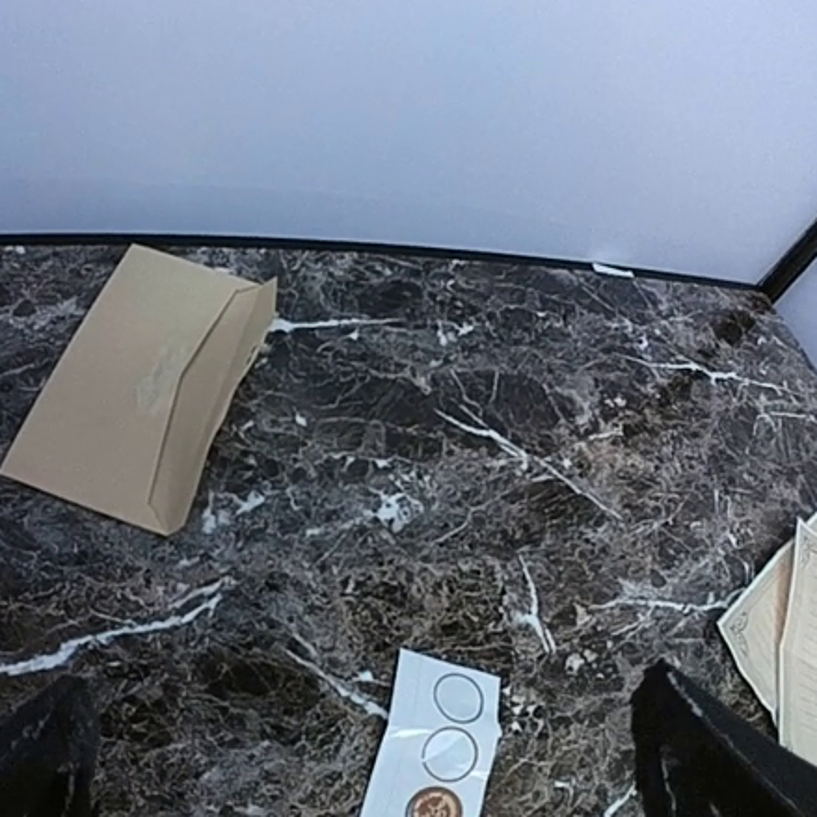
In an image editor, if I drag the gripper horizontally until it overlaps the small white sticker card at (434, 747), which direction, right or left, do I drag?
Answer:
Right
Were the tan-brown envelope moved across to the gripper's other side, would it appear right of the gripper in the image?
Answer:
Yes
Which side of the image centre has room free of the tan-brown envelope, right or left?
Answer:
Right
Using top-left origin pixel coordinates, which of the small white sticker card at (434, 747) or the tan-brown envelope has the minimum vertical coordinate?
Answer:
The tan-brown envelope
